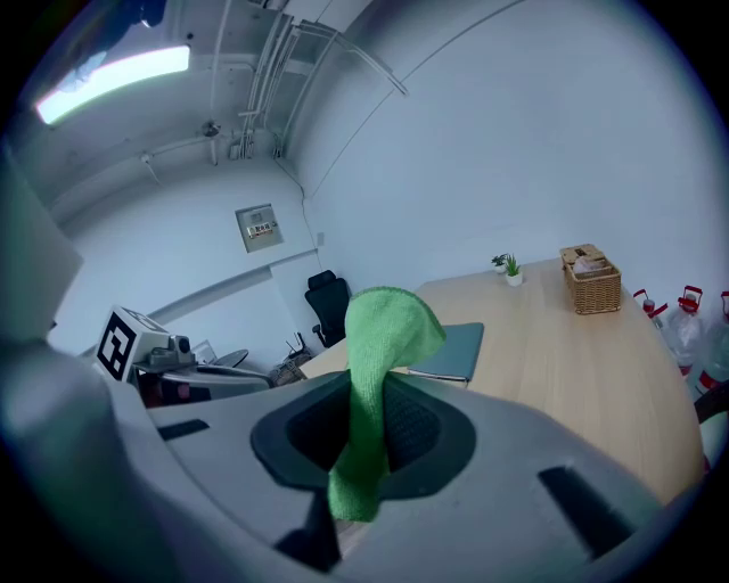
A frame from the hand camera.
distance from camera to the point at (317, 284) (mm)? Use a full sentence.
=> The point at (317, 284) has a depth from the camera of 2123 mm.
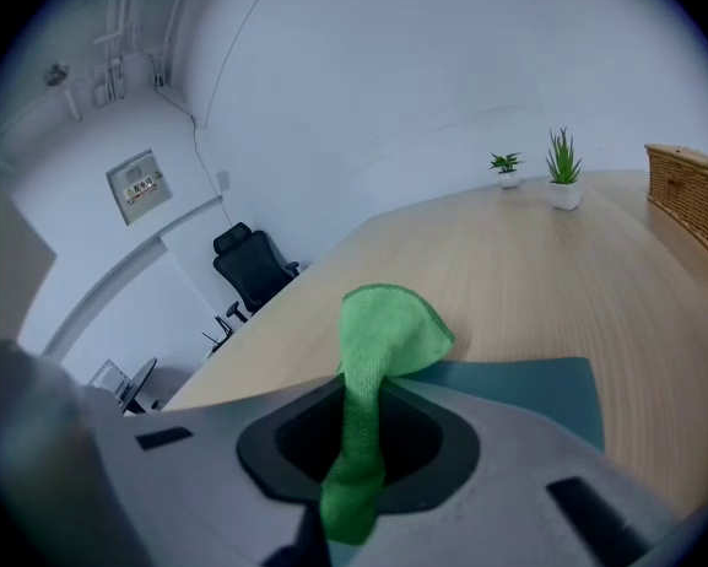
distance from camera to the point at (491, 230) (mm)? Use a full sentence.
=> The point at (491, 230) has a depth from the camera of 259 mm.
